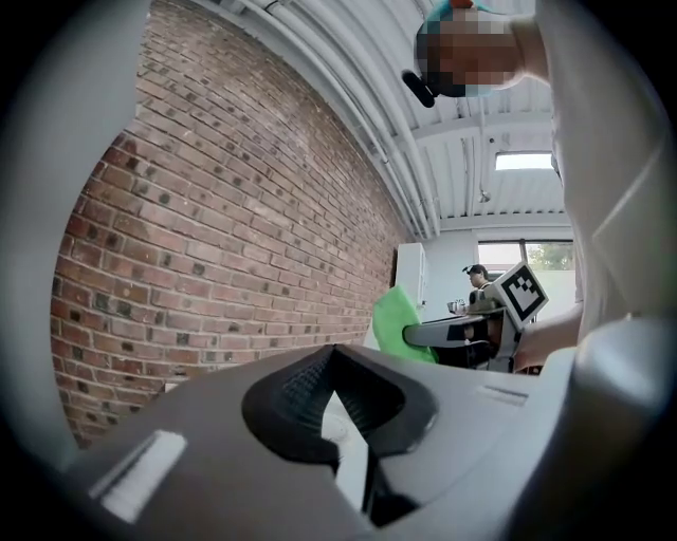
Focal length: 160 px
Depth of point (x=344, y=227) from the viewer? Answer: 107.6 centimetres
Estimate the camera's range to point (x=357, y=131). Answer: 124.4 centimetres
Distance of point (x=242, y=179) from the lens? Answer: 53.5 centimetres
